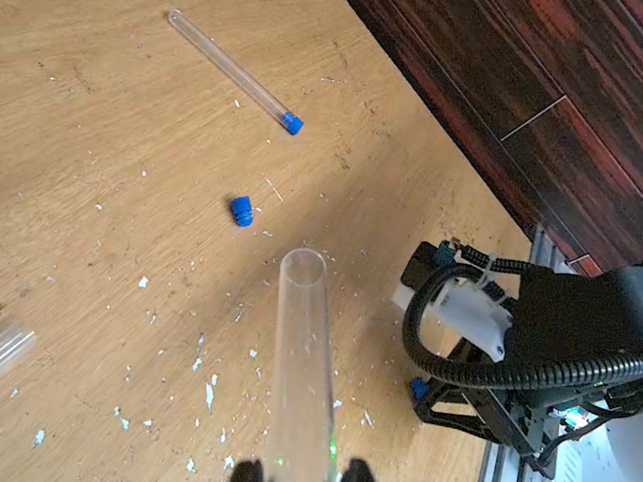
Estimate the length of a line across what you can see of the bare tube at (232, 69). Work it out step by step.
Real size ≈ 16.4 cm
Edge pixels: (169, 12), (299, 130)
Apparent size = sqrt((299 - 169)^2 + (130 - 12)^2) = 176 px
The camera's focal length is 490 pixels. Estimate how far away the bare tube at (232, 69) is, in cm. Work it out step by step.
Depth = focal length * real size / apparent size = 490 * 16.4 / 176 = 45.7 cm
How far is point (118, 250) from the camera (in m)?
0.325
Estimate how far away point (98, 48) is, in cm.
39.6
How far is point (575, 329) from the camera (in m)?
0.270
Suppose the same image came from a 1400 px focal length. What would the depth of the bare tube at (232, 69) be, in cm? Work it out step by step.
Depth = focal length * real size / apparent size = 1400 * 16.4 / 176 = 130.5 cm
